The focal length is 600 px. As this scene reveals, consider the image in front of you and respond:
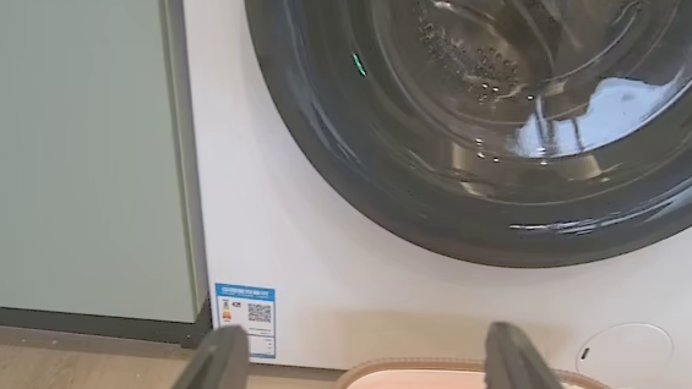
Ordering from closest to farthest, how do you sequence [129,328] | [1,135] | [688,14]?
[688,14]
[1,135]
[129,328]

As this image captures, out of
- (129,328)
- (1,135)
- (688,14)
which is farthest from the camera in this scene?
(129,328)

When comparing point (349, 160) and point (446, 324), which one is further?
point (446, 324)

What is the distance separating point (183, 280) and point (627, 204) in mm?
465

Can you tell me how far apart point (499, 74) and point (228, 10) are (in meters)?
0.24

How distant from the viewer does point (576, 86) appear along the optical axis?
1.781 feet

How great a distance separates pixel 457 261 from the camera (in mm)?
624

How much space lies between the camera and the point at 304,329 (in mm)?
692

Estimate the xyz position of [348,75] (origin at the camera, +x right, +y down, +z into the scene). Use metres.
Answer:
(0.003, -0.101, 0.535)

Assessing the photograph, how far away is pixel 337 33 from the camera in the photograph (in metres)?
0.52

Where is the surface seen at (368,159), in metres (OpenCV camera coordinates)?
(0.021, -0.030, 0.548)

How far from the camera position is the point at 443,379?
572mm

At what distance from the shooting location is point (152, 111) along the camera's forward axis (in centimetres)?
57.8

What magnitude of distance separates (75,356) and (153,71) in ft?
1.36

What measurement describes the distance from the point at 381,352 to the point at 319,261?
15.0 cm

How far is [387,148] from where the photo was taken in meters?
0.55

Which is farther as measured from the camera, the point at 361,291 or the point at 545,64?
the point at 361,291

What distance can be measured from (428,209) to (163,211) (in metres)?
0.27

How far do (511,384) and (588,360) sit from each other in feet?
2.23

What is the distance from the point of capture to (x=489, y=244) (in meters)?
0.56

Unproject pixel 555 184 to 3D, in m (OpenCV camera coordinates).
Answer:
(0.191, -0.009, 0.546)

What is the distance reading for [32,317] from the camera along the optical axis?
72.8cm

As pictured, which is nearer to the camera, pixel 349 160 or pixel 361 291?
pixel 349 160
